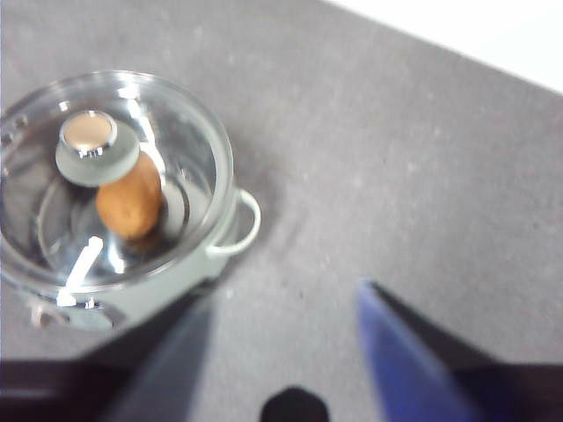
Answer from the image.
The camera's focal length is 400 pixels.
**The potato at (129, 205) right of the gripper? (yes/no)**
No

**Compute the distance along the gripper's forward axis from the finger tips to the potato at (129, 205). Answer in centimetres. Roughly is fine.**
26 centimetres from the fingertips.

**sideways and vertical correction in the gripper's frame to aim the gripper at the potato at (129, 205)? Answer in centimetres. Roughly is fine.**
Go 16 centimetres left and 7 centimetres down.

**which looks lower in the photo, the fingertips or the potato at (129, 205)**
The fingertips are lower in the photo.

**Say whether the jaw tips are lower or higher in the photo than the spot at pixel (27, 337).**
In the photo, the jaw tips appear higher than the spot at pixel (27, 337).

